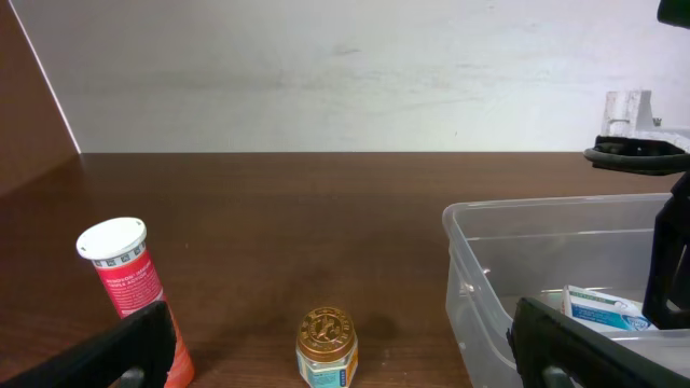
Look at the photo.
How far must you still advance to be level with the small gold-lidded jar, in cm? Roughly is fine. 10cm
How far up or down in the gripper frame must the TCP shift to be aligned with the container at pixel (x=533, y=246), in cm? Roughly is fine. 11cm down
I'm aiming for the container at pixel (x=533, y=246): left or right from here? right
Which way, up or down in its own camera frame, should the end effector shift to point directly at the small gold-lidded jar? down
